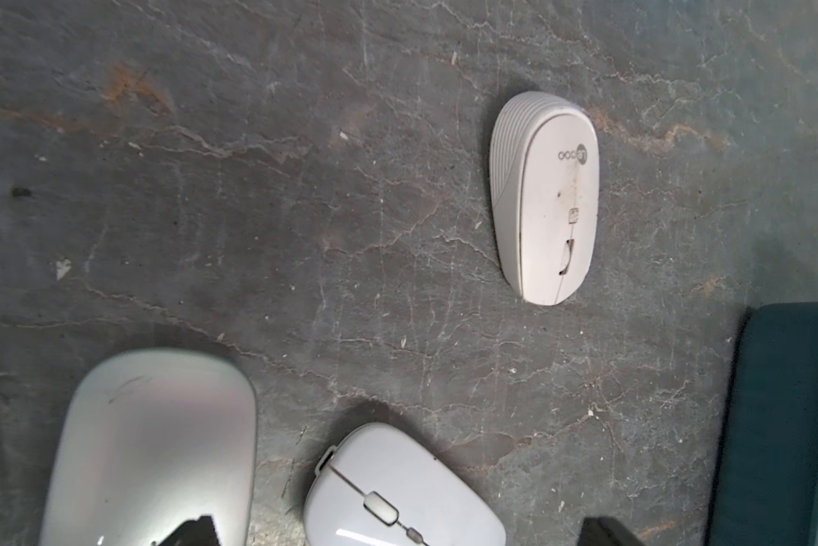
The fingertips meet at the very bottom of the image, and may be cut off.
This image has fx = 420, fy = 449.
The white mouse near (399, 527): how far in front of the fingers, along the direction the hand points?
5 centimetres.
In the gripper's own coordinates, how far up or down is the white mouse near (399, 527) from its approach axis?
Down 6 centimetres.
